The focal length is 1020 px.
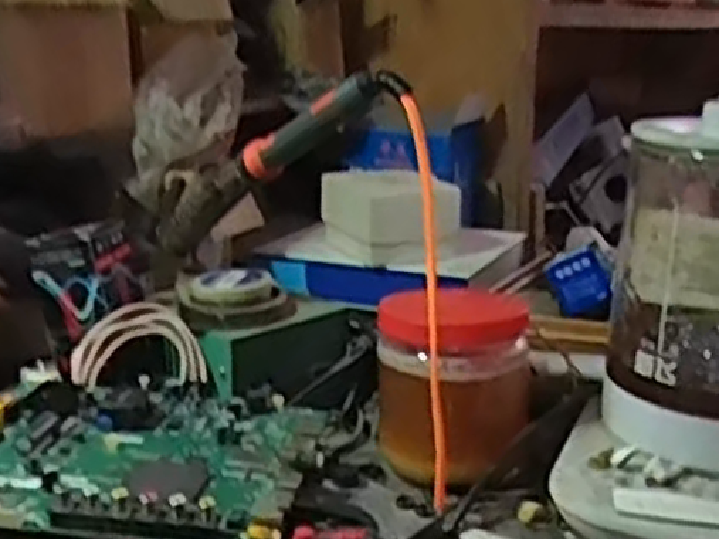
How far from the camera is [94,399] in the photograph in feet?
2.007

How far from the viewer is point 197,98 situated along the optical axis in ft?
2.725

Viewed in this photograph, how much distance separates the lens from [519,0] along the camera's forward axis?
1046 millimetres

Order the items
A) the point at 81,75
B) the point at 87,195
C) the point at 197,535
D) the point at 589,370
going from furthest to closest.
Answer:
the point at 87,195 > the point at 81,75 > the point at 589,370 > the point at 197,535

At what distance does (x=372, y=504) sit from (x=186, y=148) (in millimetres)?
353

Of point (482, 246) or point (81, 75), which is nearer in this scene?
point (81, 75)

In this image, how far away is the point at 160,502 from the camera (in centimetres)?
48.5

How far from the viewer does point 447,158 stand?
1.034 metres

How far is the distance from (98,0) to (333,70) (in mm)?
389

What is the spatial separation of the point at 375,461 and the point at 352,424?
5.3cm

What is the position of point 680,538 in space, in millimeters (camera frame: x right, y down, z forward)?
(159, 134, 499)

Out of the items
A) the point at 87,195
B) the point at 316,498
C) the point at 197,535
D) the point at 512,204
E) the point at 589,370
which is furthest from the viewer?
the point at 512,204

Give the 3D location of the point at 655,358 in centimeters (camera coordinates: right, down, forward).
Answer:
(16.7, 5.0, 56.7)

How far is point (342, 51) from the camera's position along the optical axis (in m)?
1.118

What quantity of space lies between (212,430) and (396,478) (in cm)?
12.5

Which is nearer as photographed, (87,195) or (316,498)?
(316,498)

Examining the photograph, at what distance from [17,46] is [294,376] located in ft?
0.973

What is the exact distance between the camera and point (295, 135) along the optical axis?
2.047 ft

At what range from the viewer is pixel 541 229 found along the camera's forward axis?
112.6 cm

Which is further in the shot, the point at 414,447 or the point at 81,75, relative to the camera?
the point at 81,75

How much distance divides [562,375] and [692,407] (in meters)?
0.148

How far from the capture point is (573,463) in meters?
0.567

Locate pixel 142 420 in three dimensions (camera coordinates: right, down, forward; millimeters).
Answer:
(-125, 87, 593)
